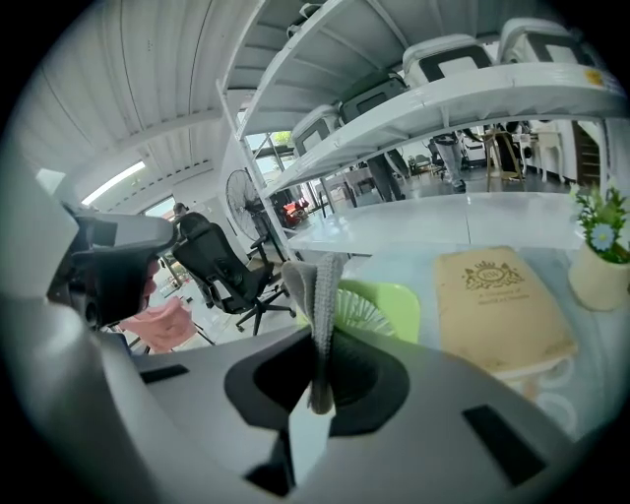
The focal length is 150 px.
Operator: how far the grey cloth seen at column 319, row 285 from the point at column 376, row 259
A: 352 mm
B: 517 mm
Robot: A
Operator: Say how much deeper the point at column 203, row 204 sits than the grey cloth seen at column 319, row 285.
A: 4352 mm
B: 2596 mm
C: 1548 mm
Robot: B
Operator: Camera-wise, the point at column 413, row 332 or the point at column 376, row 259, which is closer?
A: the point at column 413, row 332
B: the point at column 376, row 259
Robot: A
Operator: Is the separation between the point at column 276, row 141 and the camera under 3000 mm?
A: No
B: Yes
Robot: A
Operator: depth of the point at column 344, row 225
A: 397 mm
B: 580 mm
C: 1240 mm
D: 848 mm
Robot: D
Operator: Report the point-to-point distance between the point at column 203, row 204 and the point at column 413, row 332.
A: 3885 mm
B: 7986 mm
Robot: A
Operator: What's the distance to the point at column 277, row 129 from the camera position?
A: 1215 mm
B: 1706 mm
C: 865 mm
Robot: C
